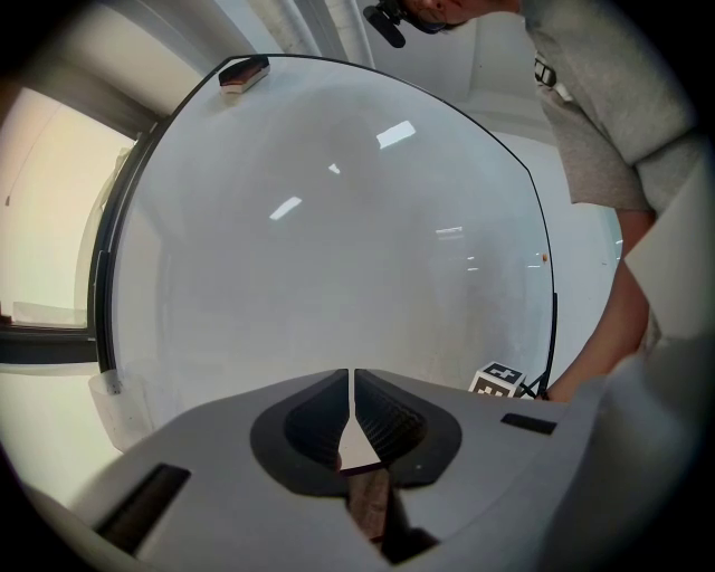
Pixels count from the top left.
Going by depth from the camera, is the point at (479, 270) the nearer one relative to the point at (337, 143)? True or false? False
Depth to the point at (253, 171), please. 174 mm
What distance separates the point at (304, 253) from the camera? 189 mm
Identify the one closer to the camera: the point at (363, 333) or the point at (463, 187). The point at (363, 333)
